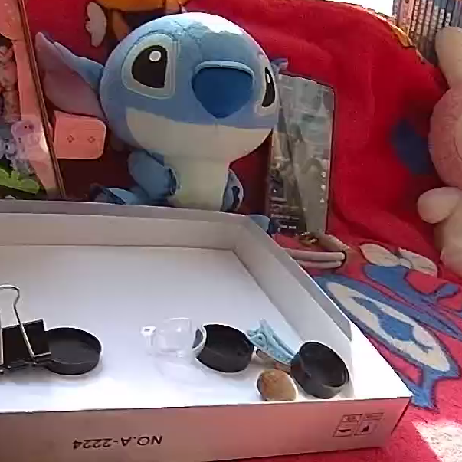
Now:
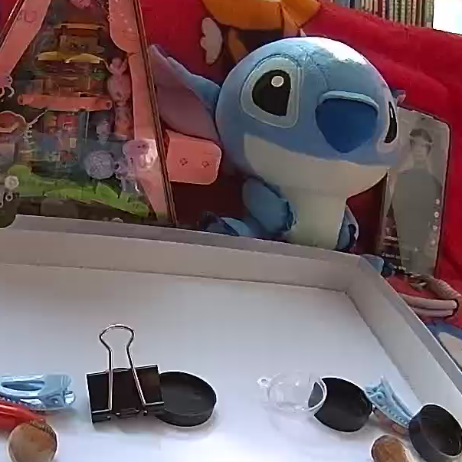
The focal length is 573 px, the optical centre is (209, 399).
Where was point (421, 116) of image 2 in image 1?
[305, 81]
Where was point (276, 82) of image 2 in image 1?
[154, 57]
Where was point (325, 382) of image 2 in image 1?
[206, 328]
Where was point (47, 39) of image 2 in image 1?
out of view
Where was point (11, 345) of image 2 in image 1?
out of view
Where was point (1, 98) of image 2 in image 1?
out of view
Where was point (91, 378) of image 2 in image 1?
out of view
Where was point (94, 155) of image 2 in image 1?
out of view
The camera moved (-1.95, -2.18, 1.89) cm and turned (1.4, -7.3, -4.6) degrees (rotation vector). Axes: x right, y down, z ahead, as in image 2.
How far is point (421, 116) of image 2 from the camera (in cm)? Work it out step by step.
Same point in image 1: (305, 81)
Lens distortion: too large to triangulate
Estimated depth ~ 47.4 cm
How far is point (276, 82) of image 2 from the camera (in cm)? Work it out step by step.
Same point in image 1: (154, 57)
Lens distortion: too large to triangulate
Estimated depth ~ 34.8 cm
